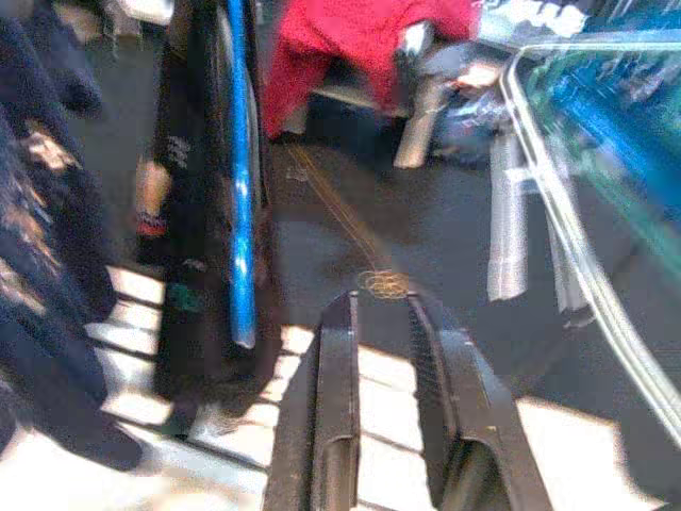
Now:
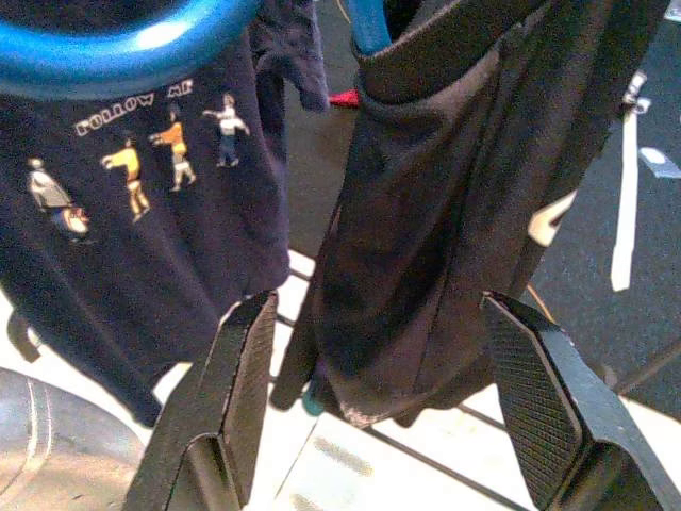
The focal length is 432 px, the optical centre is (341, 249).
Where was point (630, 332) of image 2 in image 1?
[516, 341]
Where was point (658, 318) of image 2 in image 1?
[537, 325]
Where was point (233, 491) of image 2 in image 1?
on the gripper
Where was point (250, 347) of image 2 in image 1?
on the gripper
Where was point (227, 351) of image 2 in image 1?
on the gripper
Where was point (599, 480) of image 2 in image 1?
on the gripper
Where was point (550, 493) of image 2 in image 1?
on the gripper
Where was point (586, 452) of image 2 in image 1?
on the gripper
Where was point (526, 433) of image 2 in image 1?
on the gripper
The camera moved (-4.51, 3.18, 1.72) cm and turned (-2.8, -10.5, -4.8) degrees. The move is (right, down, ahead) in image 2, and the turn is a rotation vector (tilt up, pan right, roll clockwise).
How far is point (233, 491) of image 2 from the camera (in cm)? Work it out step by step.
Match in image 1: it moves with the camera, so can't triangulate
Depth by eye ≈ 7.3 cm
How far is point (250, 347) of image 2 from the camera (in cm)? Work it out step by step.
Match in image 1: it moves with the camera, so can't triangulate
Depth by eye ≈ 8.4 cm
